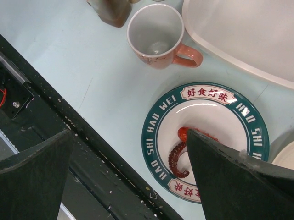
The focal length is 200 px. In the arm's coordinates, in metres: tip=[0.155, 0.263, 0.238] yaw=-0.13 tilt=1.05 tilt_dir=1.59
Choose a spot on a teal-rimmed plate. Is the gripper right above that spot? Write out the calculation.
Teal-rimmed plate: pixel (149, 138)
Going straight down, the gripper lands at: (159, 137)
Error right in the picture ≈ -0.016 m
Error up in the picture ≈ -0.001 m
Picture right, in the arm's axes = (cos(yaw), sin(yaw)) = (cos(-0.13), sin(-0.13)) = (0.992, -0.130)
Picture up, in the arm's axes = (-sin(yaw), cos(yaw)) = (0.130, 0.992)
Move = error right * picture right + error up * picture up = -0.016 * (0.992, -0.130) + (-0.001) * (0.130, 0.992) = (-0.016, 0.001) m
New position = tip + move = (0.155, 0.263) + (-0.016, 0.001) = (0.139, 0.264) m
Length of the move = sqrt((-0.016)^2 + 0.001^2) = 0.016 m
Lined up (within 0.02 m)? 0.016 < 0.02, so yes
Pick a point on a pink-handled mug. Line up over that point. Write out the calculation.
Pink-handled mug: pixel (157, 34)
Going straight down, the gripper lands at: (159, 137)
Error right in the picture ≈ 0.005 m
Error up in the picture ≈ 0.178 m
Picture right, in the arm's axes = (cos(yaw), sin(yaw)) = (cos(-0.13), sin(-0.13)) = (0.992, -0.130)
Picture up, in the arm's axes = (-sin(yaw), cos(yaw)) = (0.130, 0.992)
Move = error right * picture right + error up * picture up = 0.005 * (0.992, -0.130) + 0.178 * (0.130, 0.992) = (0.028, 0.176) m
New position = tip + move = (0.155, 0.263) + (0.028, 0.176) = (0.183, 0.439) m
Length of the move = sqrt(0.028^2 + 0.176^2) = 0.178 m
Lined up already (within 0.02 m)? 0.178 >= 0.02, so no
